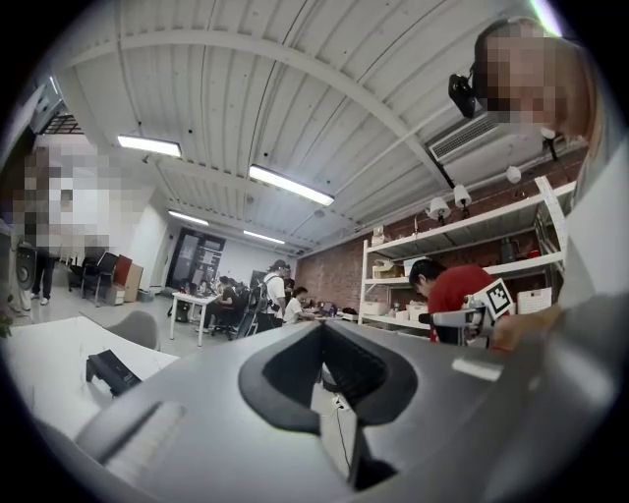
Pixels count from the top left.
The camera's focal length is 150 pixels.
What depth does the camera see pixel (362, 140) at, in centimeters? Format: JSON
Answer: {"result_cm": 149.2}
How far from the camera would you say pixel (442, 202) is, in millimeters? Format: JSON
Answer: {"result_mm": 1223}
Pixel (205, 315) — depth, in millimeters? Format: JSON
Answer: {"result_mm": 2497}
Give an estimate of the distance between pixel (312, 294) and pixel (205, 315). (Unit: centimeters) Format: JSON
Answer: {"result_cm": 287.3}
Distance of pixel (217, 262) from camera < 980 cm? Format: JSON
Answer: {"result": true}
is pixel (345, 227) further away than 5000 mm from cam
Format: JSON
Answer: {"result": false}
